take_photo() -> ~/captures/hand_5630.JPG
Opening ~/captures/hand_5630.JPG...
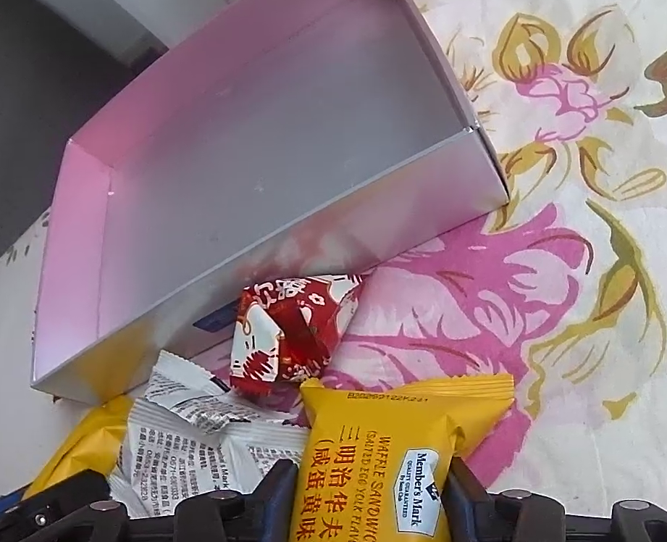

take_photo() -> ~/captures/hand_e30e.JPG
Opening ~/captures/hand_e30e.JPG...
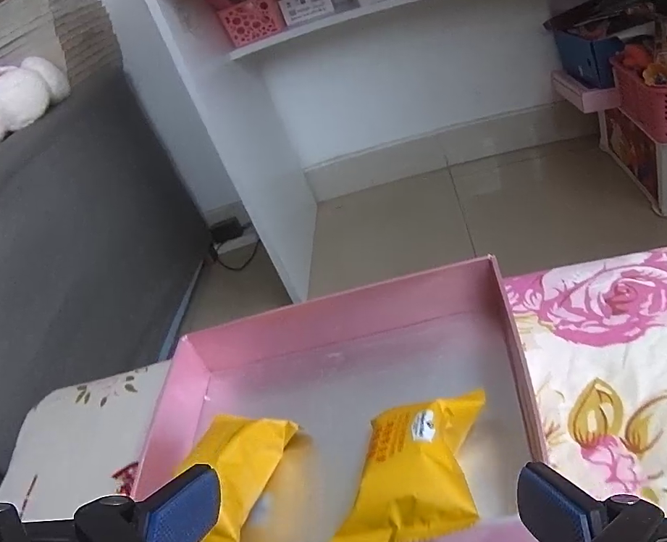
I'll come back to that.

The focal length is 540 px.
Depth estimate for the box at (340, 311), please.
400 mm
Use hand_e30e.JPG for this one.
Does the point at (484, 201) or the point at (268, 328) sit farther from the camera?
the point at (484, 201)
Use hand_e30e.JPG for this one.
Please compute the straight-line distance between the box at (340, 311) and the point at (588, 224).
719 mm
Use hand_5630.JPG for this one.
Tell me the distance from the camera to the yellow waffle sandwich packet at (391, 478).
107 mm
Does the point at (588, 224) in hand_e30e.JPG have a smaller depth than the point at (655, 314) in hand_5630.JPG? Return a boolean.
false
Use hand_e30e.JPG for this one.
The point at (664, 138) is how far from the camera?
769 mm
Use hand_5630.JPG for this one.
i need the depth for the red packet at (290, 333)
193 mm
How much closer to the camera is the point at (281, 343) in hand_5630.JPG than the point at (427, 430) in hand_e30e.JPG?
64 mm
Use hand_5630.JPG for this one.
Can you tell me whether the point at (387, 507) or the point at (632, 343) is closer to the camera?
the point at (387, 507)
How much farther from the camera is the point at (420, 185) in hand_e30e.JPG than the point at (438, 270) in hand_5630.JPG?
1020 mm
